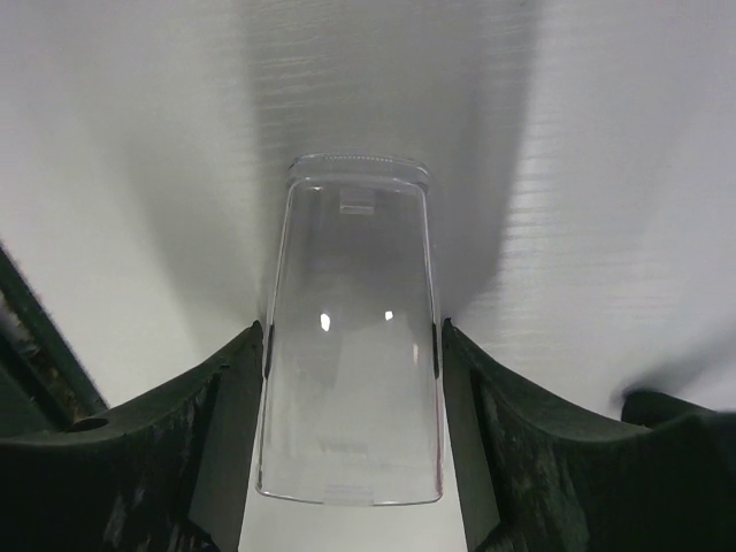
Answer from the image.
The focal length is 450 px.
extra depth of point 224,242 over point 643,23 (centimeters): 4.1
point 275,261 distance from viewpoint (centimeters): 13.9
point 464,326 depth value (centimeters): 15.1
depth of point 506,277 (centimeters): 13.8
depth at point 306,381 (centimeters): 16.1
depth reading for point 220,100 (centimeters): 11.2
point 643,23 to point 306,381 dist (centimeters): 13.9
